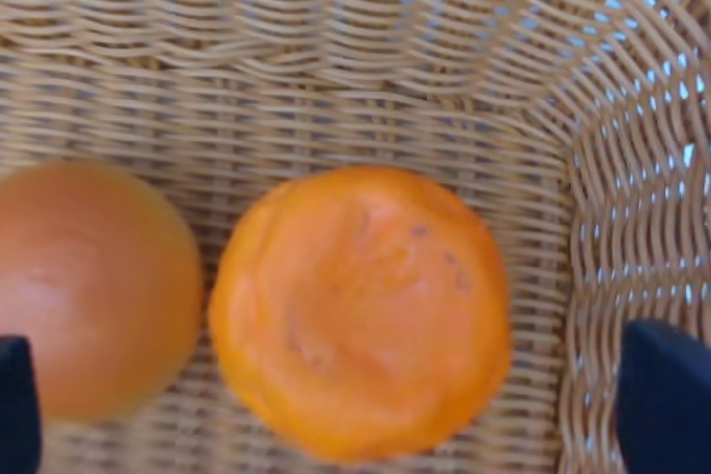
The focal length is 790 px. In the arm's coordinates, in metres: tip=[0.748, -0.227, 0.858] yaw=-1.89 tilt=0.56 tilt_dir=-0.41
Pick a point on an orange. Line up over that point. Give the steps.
Orange: pixel (360, 307)
Spot straight below the gripper: (300, 345)
Error right in the picture: about 0.014 m
Error up in the picture: about 0.009 m
Picture right, in the arm's axes = (cos(yaw), sin(yaw)) = (cos(-1.89), sin(-1.89)) = (-0.314, -0.949)
Picture up, in the arm's axes = (-sin(yaw), cos(yaw)) = (0.949, -0.314)
Move = error right * picture right + error up * picture up = 0.014 * (-0.314, -0.949) + 0.009 * (0.949, -0.314) = (0.004, -0.016) m
New position = tip + move = (0.748, -0.227) + (0.004, -0.016) = (0.752, -0.243) m
Distance to move = sqrt(0.004^2 + (-0.016)^2) = 0.016 m
Already lined up (within 0.02 m)? 0.016 < 0.02, so yes
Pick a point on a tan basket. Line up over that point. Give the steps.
Tan basket: pixel (276, 5)
Spot straight below the gripper: (300, 345)
Error right in the picture: about -0.005 m
Error up in the picture: about 0.095 m
Picture right, in the arm's axes = (cos(yaw), sin(yaw)) = (cos(-1.89), sin(-1.89)) = (-0.314, -0.949)
Picture up, in the arm's axes = (-sin(yaw), cos(yaw)) = (0.949, -0.314)
Move = error right * picture right + error up * picture up = -0.005 * (-0.314, -0.949) + 0.095 * (0.949, -0.314) = (0.092, -0.025) m
New position = tip + move = (0.748, -0.227) + (0.092, -0.025) = (0.840, -0.252) m
Distance to move = sqrt(0.092^2 + (-0.025)^2) = 0.095 m
Already lined up (within 0.02 m)? 0.095 >= 0.02, so no
